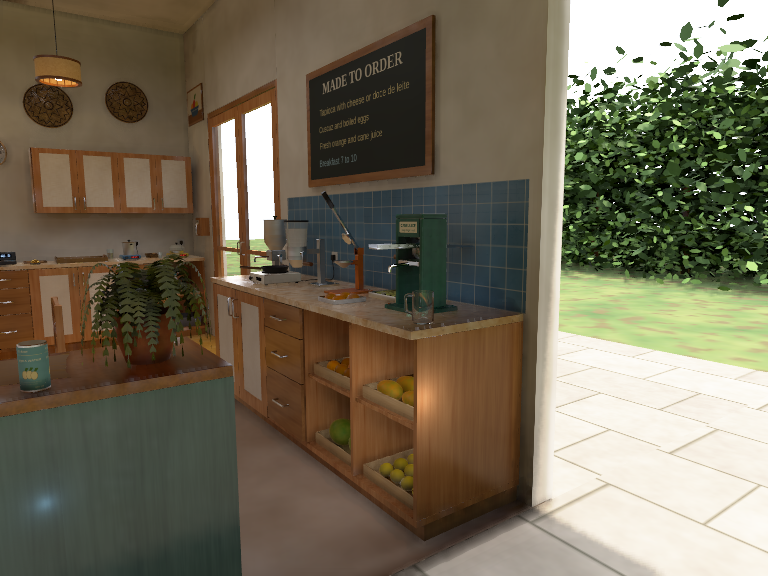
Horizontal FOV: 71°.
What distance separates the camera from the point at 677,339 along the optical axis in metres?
5.971

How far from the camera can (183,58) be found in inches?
246.05

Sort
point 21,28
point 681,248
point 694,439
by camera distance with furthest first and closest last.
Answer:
1. point 681,248
2. point 21,28
3. point 694,439

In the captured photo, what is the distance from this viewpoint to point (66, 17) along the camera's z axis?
555.4cm

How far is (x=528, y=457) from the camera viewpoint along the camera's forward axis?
2.475m

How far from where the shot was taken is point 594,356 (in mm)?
5196

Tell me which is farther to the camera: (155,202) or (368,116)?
(155,202)

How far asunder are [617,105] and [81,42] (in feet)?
39.292

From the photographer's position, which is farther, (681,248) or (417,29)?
(681,248)

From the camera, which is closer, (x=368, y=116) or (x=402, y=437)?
(x=402, y=437)

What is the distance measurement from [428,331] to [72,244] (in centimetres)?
514.5

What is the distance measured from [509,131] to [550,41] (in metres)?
0.391

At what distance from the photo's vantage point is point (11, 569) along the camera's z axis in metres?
1.323

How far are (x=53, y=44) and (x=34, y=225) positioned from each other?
186.7 centimetres

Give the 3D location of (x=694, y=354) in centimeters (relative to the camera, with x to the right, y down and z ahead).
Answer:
(307.4, 65.8, 531.5)

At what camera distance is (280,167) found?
4.383 meters

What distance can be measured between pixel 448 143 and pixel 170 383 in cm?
185.1

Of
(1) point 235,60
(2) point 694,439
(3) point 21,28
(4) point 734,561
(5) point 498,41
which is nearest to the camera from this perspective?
(4) point 734,561

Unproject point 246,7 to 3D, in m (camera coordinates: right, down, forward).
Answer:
(-1.201, -2.450, 4.689)

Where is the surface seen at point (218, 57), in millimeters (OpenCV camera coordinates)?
(-1648, -2295, 5345)

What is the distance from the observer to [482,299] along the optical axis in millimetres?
2635

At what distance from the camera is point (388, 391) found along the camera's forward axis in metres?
2.403

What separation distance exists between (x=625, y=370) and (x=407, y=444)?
2811mm
